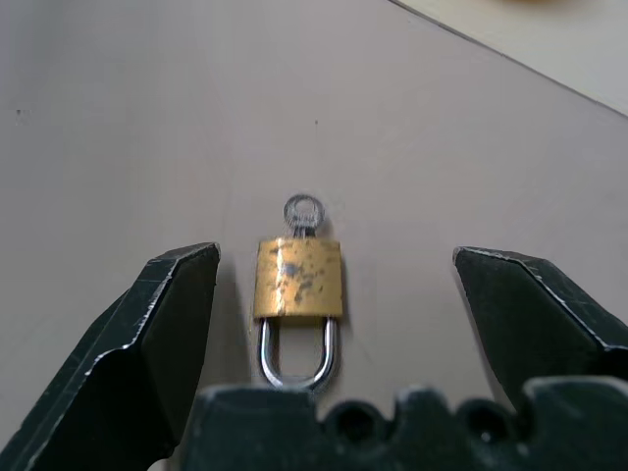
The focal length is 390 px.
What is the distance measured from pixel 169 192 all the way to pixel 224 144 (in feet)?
0.080

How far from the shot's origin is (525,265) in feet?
0.243

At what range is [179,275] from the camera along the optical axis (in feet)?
0.239

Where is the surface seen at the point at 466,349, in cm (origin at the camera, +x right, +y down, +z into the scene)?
(3.9, 2.9, 9.6)

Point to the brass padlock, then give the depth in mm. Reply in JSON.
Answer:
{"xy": [299, 278], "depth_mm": 97}

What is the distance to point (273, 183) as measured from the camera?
0.120 metres

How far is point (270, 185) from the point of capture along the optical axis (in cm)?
12.0

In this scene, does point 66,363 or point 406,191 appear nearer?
point 66,363

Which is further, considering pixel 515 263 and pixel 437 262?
pixel 437 262

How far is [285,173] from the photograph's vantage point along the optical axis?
0.122 m

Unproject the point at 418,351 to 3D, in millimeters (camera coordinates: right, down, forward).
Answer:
(27, 29, 95)

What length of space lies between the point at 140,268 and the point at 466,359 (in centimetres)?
8.7

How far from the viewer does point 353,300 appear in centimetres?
10.1

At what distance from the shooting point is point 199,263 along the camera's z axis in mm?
82

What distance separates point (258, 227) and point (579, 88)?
132 millimetres

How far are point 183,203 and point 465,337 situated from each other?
0.282 ft

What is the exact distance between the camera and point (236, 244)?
0.360 ft

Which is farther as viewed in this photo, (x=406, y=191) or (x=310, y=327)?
(x=406, y=191)
